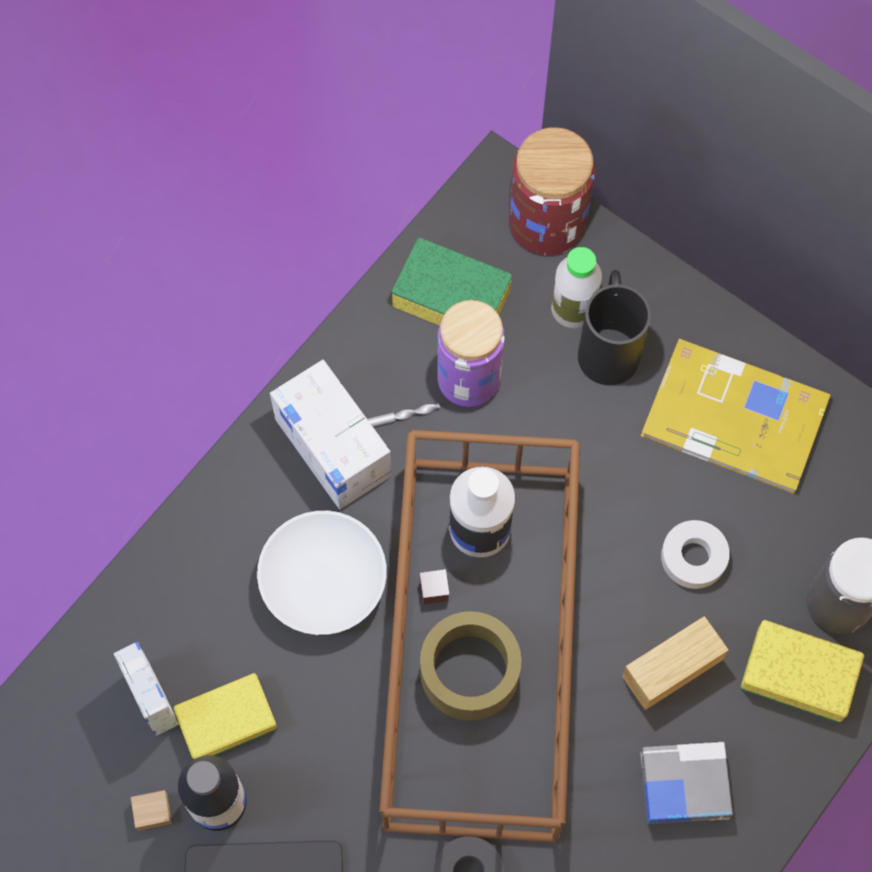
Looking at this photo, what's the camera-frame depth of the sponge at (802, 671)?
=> 6.3 ft.
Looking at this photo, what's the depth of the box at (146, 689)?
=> 6.1 ft.
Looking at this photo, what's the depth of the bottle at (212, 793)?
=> 5.9 ft.
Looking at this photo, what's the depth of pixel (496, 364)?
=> 6.5 ft.
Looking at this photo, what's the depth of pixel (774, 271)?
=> 7.5 ft.
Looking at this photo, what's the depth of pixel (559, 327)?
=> 6.9 ft.
